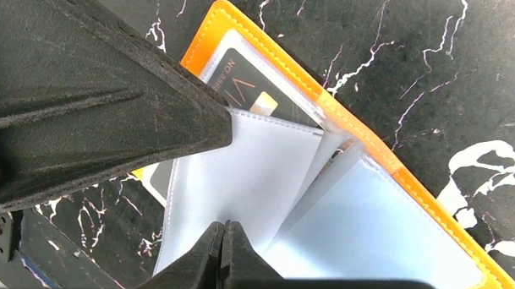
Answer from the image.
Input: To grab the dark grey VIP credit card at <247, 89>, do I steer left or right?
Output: Right.
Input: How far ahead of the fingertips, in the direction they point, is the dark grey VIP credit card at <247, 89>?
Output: 1.8 inches.
